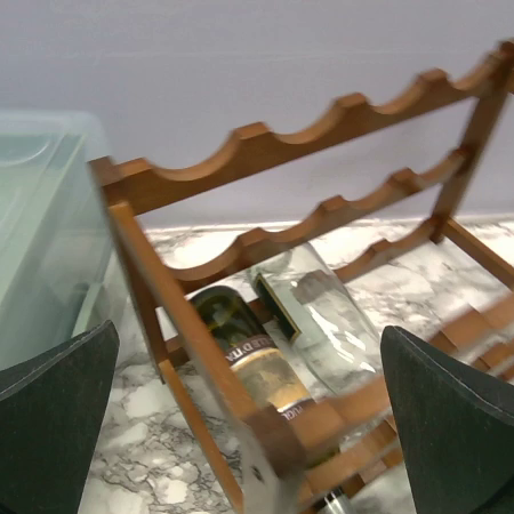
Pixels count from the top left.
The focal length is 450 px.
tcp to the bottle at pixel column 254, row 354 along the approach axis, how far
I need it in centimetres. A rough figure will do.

13

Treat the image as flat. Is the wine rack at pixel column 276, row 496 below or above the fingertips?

below

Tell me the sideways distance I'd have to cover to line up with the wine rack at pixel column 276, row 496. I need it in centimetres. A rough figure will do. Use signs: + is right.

1

